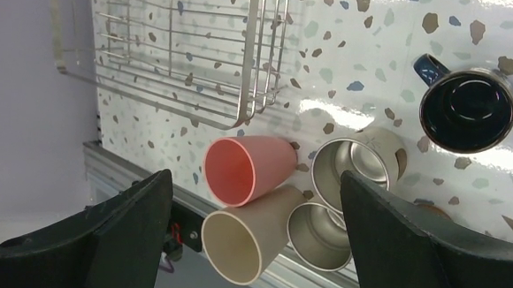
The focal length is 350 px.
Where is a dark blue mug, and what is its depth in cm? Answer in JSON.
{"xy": [467, 109], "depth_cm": 31.9}
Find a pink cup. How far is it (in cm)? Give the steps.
Pixel: (231, 178)
Endpoints: (204, 171), (293, 171)
Apparent size = 293 − 204 = 89 px
Real size ≈ 11.2 cm
Distance from the camera = focal length × real size / apparent size = 350 × 11.2 / 89 = 44.0 cm
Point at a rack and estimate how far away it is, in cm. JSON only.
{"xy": [190, 10], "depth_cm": 51.2}
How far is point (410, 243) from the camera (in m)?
0.081
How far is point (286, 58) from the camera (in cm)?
43.4
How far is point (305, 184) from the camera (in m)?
0.458
